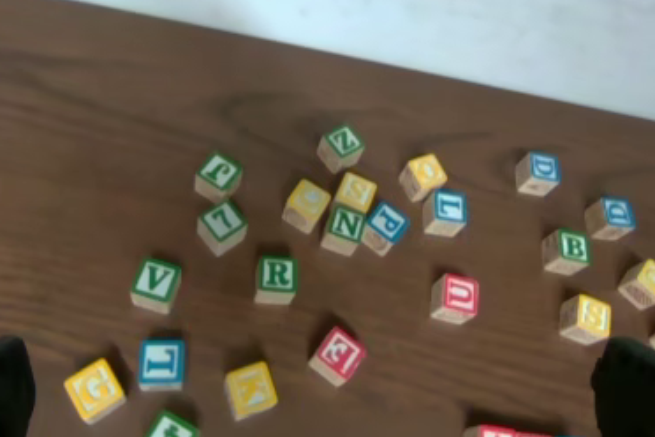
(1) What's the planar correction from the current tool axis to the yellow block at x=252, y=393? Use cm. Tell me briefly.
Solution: You'd move 4.0 centimetres to the left and 25.1 centimetres down.
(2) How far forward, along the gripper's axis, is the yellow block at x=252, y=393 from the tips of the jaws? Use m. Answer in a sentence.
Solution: Depth-wise, along the approach, the yellow block at x=252, y=393 lies in front of the fingers by 0.223 metres.
